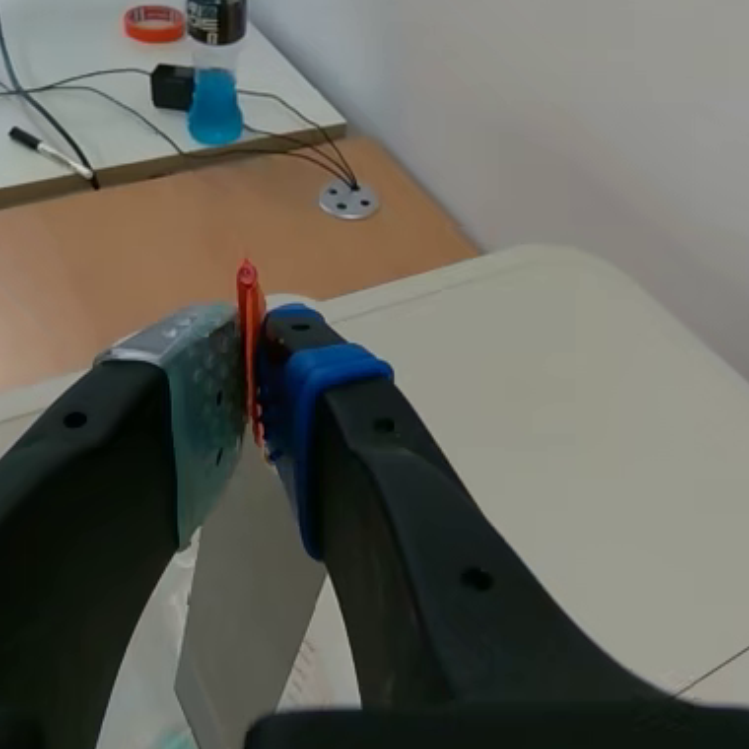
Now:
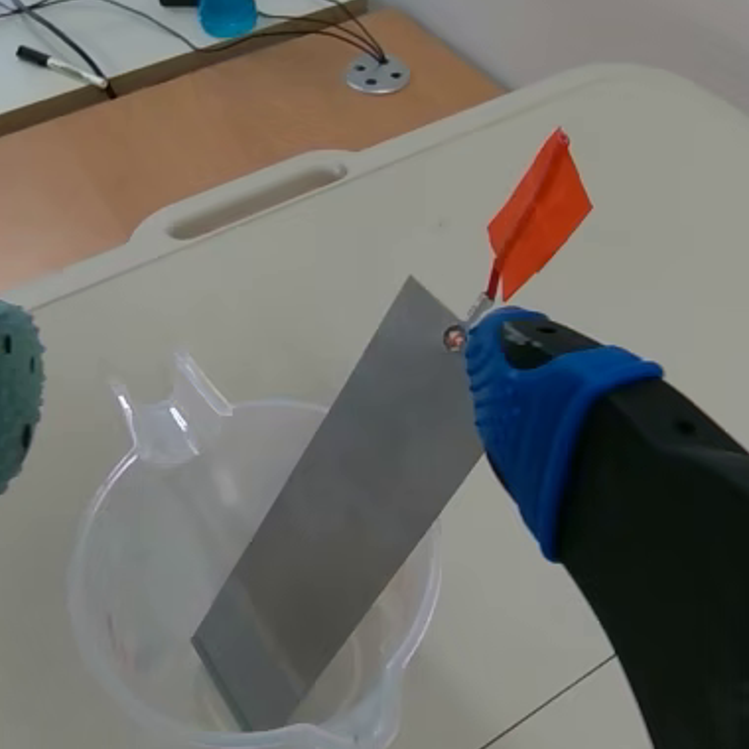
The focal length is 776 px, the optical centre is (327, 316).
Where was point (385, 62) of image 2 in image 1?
[356, 188]
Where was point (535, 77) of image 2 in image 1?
[491, 224]
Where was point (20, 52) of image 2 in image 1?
[13, 132]
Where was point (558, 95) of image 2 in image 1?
[505, 271]
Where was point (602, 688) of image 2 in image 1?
out of view
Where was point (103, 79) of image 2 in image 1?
[89, 170]
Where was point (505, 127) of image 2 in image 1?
[455, 295]
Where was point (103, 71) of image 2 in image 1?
[90, 163]
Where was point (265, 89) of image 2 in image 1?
[241, 201]
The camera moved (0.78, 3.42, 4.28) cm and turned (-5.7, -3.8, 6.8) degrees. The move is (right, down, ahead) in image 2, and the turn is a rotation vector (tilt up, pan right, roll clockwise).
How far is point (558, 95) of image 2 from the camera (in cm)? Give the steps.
Same point in image 1: (505, 271)
Lens distortion: small
With the camera's turn undone = (505, 271) rotated by (5.7, 3.8, -6.8) degrees = (551, 167)
Disparity in y = 167 - 95 = 72 px
Pixels from centre = 167 - 316 = -149 px
Depth = (focal length · move down - pixels from centre · move ahead) / disparity = (776 · 3.42 - (-149) · 4.28) / 72 = (2653.92 - (-637.72)) / 72 = 3291.64 / 72 = 45.7 cm
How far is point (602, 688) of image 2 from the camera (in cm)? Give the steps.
Same point in image 1: out of view, so can't triangulate
Depth ≈ 24.8 cm
